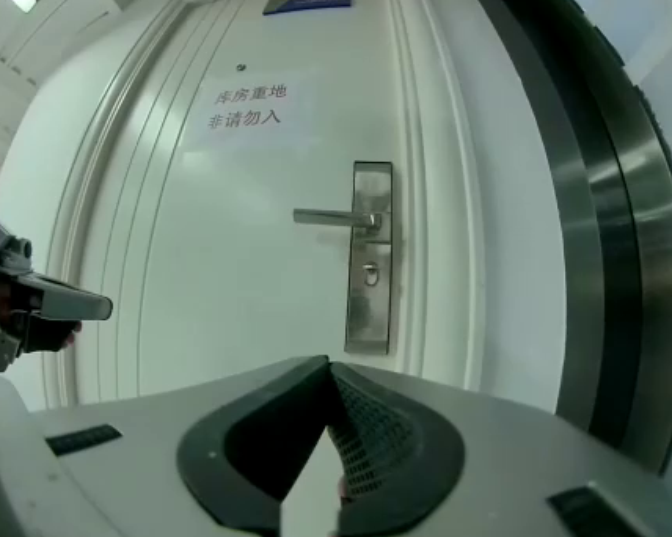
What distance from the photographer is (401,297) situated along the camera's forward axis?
37.3 centimetres

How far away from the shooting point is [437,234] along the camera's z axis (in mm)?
350

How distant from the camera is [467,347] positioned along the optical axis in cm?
31.5

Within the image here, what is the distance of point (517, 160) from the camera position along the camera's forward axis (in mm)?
361

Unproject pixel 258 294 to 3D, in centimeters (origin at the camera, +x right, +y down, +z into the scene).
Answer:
(-13.6, 4.7, 40.7)

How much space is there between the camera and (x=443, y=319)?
333mm

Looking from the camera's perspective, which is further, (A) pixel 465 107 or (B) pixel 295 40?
(B) pixel 295 40

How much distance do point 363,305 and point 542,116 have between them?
552mm

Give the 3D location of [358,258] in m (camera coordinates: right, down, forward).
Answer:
(0.038, -0.017, 0.392)

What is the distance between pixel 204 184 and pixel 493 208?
56.1 cm

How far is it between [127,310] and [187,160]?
36.2 centimetres

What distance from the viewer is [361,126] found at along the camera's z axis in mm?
427

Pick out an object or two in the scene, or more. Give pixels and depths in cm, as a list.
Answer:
- lock plate [371,258]: 38.9 cm

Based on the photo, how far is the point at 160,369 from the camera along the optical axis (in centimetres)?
40.7

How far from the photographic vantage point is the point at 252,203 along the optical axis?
1.403 feet

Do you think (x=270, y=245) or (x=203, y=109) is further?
(x=203, y=109)

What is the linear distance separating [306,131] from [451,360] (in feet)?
1.61

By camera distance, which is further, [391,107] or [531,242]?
[391,107]
